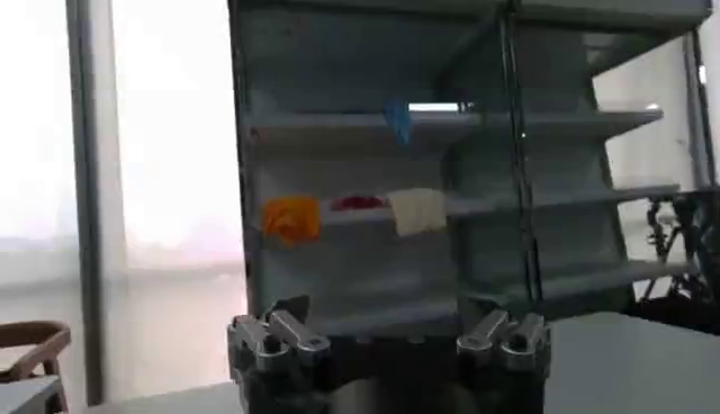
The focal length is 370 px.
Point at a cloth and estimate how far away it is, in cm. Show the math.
Location: (416, 203)
Endpoints: (414, 189), (423, 231)
Span in the image = sqrt((423 - 414)^2 + (231 - 189)^2) = 43 px
Physical span: about 15.2 cm
Depth = focal length * physical span / span in the image = 370 * 15.2 / 43 = 130.8 cm
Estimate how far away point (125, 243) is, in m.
1.620
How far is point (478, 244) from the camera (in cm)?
157.0
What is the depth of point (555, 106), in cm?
189.6
